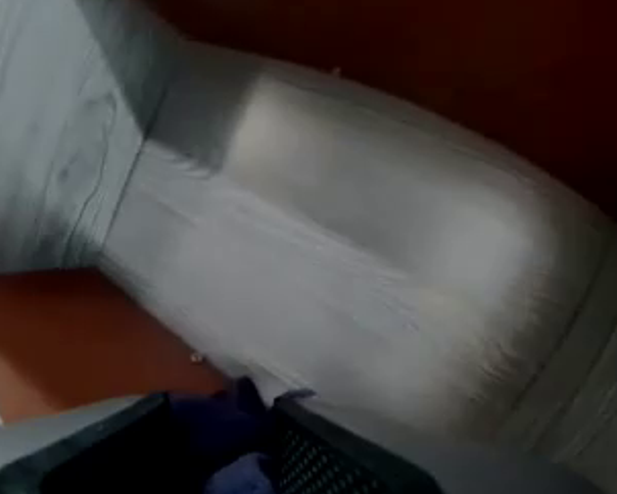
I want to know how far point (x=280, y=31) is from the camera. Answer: 0.144 meters
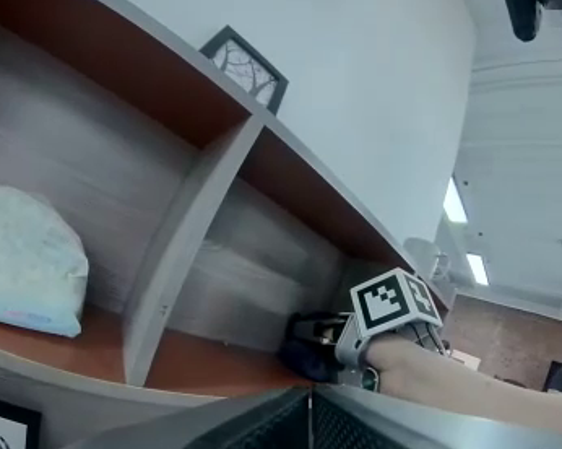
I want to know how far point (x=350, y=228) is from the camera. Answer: 0.299 meters
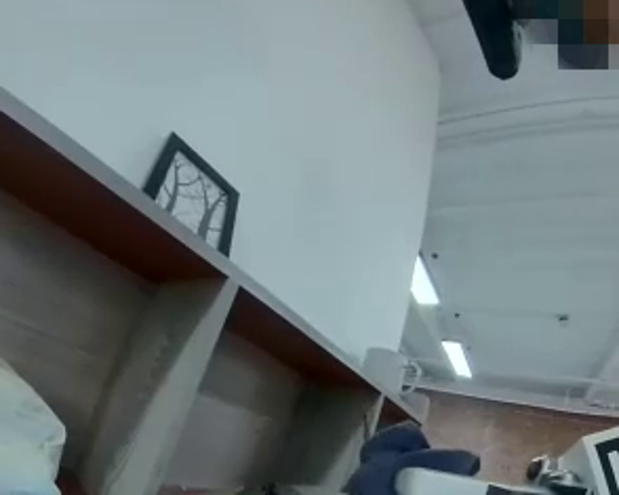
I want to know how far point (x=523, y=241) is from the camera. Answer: 2.086 meters
